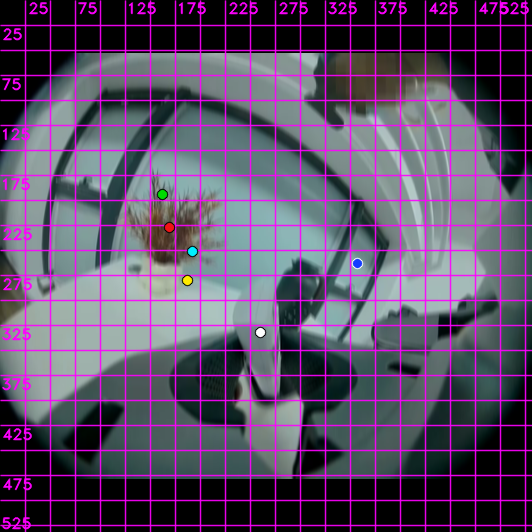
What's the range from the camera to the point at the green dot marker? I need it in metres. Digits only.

0.210

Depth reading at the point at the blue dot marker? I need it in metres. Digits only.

1.225

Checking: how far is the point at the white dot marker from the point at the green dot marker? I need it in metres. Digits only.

0.331

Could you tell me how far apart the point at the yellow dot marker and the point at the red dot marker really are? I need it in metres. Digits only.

0.217

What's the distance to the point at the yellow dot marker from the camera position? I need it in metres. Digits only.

0.381

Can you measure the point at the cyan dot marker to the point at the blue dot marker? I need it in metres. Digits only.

1.542

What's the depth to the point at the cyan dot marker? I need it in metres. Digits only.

0.278

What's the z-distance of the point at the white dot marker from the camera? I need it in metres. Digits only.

0.073

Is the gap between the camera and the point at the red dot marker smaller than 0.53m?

yes

